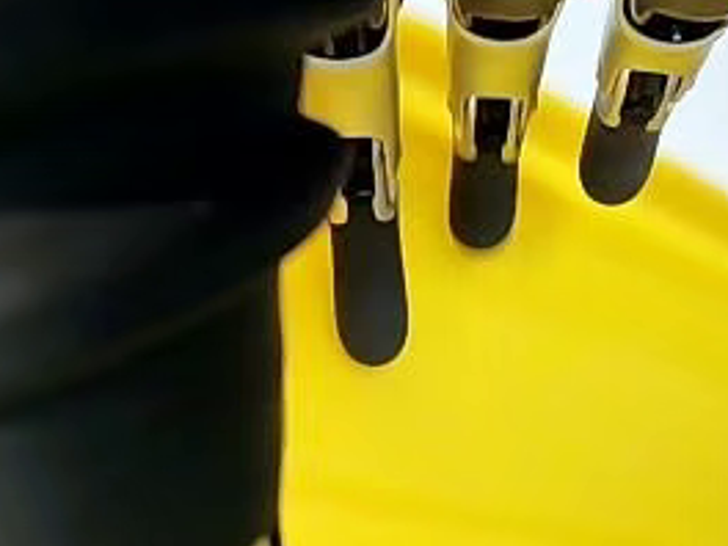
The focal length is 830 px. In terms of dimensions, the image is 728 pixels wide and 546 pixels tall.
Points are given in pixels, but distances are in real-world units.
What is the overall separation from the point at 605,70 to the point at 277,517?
0.346 feet

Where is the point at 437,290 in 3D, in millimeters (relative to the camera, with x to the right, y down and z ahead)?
(18, 5, 202)

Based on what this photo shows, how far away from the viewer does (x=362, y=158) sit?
5.83 inches

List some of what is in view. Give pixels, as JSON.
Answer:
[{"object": "lid", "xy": [682, 475]}]

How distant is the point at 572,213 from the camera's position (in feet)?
0.758

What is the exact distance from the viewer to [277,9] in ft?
0.179

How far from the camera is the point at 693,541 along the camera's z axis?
0.226 m

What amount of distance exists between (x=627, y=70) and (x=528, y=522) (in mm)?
115

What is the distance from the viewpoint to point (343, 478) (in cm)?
18.1

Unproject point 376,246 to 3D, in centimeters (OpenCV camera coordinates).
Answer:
(0.2, -0.5, 16.6)

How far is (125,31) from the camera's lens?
0.048m

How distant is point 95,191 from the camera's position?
0.050 meters

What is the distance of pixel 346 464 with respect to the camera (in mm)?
183
